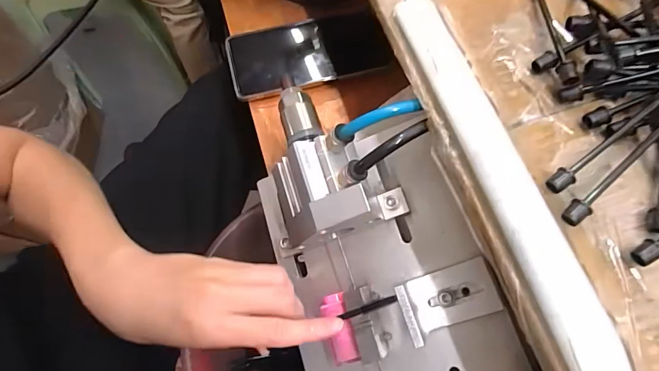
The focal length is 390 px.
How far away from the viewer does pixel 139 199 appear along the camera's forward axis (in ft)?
1.745

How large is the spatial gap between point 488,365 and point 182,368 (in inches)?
15.88

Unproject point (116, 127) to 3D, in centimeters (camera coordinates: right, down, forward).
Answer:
(-69.3, -18.8, 128.1)

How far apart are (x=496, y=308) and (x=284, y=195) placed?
16.8cm

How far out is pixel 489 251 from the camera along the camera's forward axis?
0.218 meters

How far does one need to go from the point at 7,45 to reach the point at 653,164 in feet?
3.322

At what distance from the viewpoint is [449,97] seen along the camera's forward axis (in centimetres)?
23.5

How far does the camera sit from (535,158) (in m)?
0.229

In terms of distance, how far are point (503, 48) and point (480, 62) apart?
1.8cm

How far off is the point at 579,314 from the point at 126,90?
133.2 cm

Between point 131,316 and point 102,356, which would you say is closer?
point 131,316

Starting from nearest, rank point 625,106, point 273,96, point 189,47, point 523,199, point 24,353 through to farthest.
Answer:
point 523,199, point 625,106, point 273,96, point 24,353, point 189,47

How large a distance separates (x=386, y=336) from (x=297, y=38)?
0.982 ft

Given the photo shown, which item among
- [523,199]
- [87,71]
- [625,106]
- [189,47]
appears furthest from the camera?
[87,71]

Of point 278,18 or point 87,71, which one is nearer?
point 278,18

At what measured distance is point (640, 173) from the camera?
222 mm

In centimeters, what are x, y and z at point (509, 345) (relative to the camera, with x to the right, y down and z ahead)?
(12.4, 11.0, 27.1)

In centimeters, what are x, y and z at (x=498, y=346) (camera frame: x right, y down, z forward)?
(11.7, 11.2, 27.3)

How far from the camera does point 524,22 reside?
0.262 metres

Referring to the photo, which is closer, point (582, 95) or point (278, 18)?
point (582, 95)

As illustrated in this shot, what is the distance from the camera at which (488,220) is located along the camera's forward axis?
21.6 cm

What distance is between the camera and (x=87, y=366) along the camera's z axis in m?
0.476

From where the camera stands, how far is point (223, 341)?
0.768 ft
